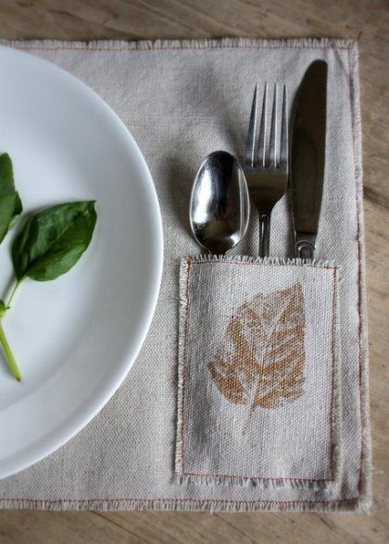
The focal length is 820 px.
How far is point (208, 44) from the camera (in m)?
0.567
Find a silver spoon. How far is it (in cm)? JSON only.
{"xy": [219, 204], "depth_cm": 53.3}
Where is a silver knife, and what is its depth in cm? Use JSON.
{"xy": [308, 158], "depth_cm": 53.7}
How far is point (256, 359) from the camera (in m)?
0.510
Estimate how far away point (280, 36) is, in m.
0.570
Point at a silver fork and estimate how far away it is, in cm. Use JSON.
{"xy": [266, 165], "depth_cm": 53.4}
